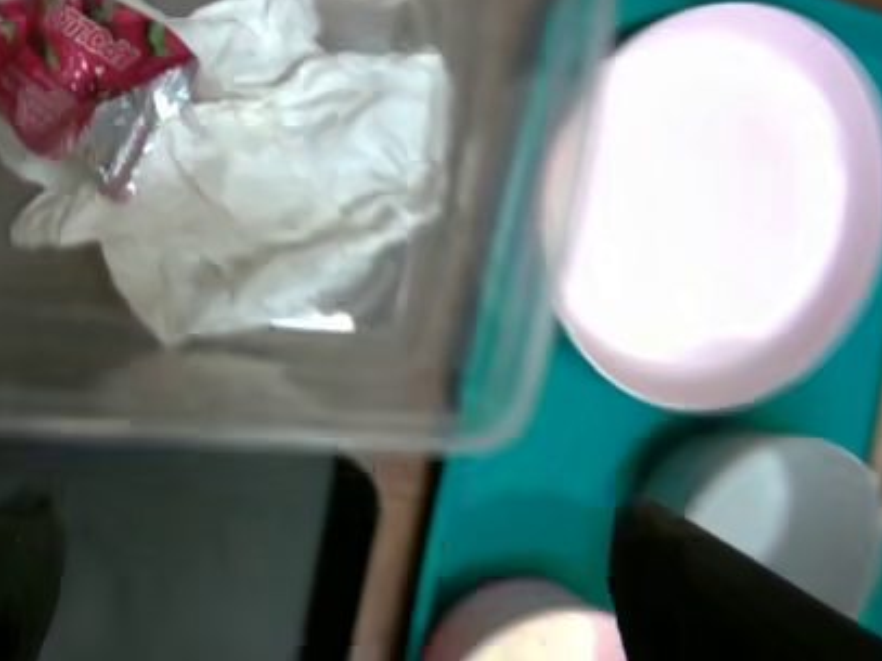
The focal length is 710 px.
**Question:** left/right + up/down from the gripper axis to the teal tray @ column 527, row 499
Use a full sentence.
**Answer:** Aligning the claw with the teal tray @ column 527, row 499 in the gripper's own frame takes 9.2 centimetres to the right and 17.8 centimetres down.

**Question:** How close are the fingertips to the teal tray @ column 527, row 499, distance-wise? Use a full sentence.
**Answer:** Measured from the fingertips, the teal tray @ column 527, row 499 is 27.7 centimetres away.

